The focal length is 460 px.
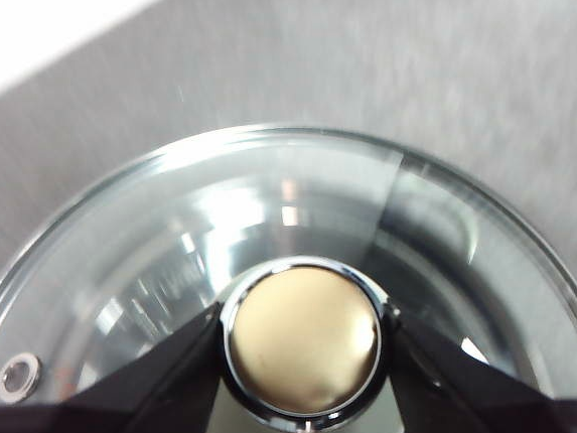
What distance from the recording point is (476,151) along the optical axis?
45.2 cm

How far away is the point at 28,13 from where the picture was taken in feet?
1.526

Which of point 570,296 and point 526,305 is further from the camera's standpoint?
point 526,305

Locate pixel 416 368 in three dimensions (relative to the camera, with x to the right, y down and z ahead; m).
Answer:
(0.027, 0.032, 0.095)

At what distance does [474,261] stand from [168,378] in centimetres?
17.9

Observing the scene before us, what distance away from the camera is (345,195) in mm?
256

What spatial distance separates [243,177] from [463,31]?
16.21 inches

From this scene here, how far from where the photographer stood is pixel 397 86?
1.615 feet

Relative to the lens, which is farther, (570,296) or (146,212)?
(146,212)

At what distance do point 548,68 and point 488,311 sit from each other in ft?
1.332

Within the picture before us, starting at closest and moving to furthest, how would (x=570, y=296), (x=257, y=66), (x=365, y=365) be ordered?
1. (x=365, y=365)
2. (x=570, y=296)
3. (x=257, y=66)

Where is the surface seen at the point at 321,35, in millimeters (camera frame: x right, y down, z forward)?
(38, -208, 529)

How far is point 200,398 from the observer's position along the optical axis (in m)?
0.102

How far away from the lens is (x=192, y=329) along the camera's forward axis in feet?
0.361

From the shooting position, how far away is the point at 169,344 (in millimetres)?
102

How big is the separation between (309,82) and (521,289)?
0.347 metres

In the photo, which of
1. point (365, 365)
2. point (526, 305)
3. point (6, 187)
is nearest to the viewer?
point (365, 365)

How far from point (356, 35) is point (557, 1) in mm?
266

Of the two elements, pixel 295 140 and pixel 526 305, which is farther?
pixel 295 140

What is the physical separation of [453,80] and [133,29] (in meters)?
0.361

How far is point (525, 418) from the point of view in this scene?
5.9cm

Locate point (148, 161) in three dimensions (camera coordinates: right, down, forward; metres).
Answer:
(-0.072, -0.028, 0.239)

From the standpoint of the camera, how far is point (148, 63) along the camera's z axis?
19.73 inches
